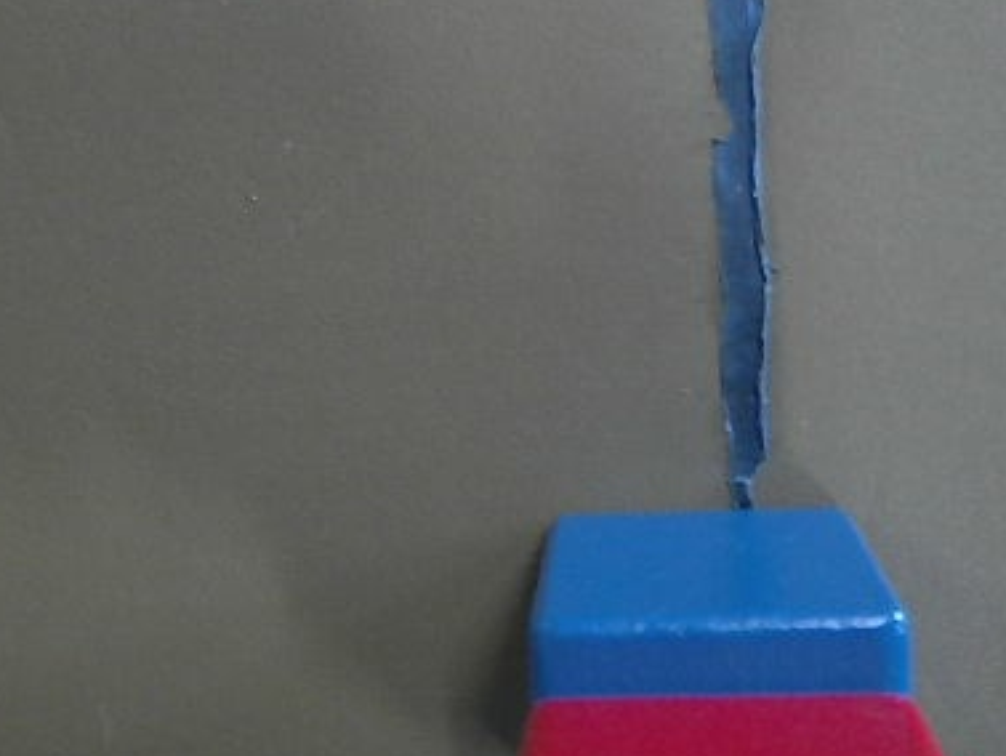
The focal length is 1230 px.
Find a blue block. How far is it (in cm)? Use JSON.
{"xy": [706, 602], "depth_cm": 16.6}
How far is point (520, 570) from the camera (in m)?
0.209
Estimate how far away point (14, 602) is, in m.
0.208
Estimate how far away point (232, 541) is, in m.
0.208
